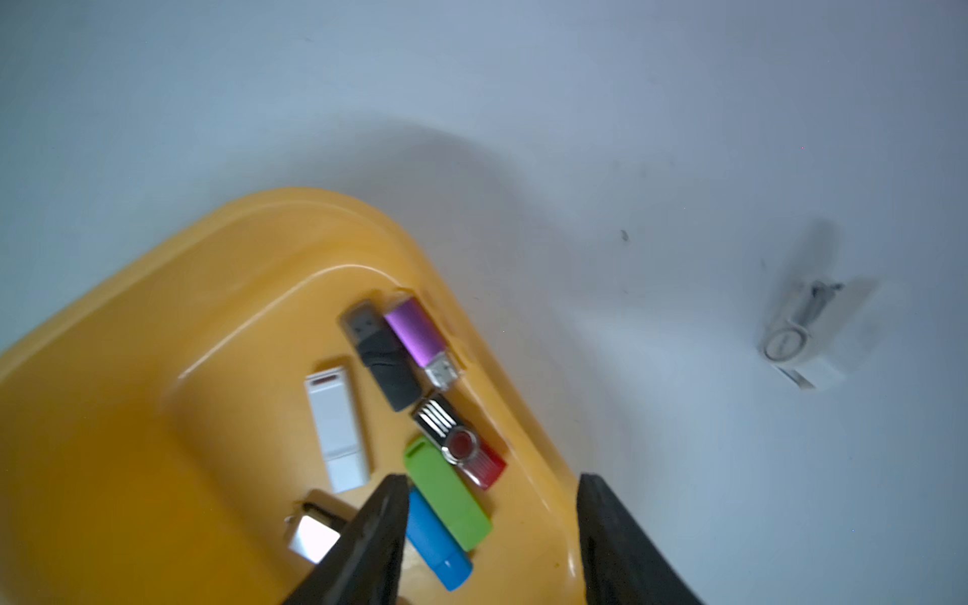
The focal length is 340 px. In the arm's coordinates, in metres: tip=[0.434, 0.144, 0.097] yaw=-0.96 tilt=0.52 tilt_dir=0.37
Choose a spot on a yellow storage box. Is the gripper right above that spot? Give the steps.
Yellow storage box: pixel (156, 326)
Going straight down, the gripper lands at: (464, 410)
Gap right in the image ≈ -0.135 m
Gap up in the image ≈ 0.042 m
Image right, in the arm's axes = (cos(yaw), sin(yaw)) = (cos(-0.96), sin(-0.96)) = (0.574, -0.819)
Image up, in the arm's axes = (-sin(yaw), cos(yaw)) = (0.819, 0.574)
Move = gap right · image right + gap up · image up = -0.135 · (0.574, -0.819) + 0.042 · (0.819, 0.574) = (-0.043, 0.135) m
Target = tip + move = (0.434, 0.144) + (-0.043, 0.135) = (0.391, 0.279) m
Length of the move = √((-0.043)² + 0.135²) = 0.142 m
Lined up (within 0.02 m)? 0.142 ≥ 0.02, so no
